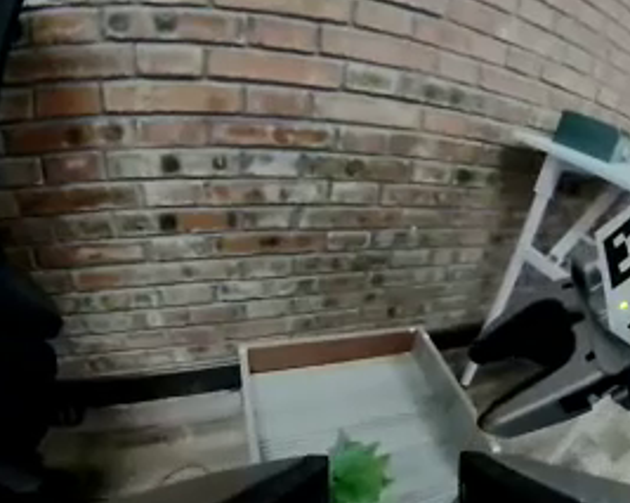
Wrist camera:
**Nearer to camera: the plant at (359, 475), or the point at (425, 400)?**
the plant at (359, 475)

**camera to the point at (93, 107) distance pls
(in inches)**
about 22.7 inches

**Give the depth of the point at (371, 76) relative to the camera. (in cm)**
about 65.8 centimeters

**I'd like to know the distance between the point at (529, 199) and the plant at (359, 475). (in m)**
about 0.893 meters

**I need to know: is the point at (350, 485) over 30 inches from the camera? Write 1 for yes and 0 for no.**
0

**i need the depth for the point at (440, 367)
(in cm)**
about 55.7 centimeters

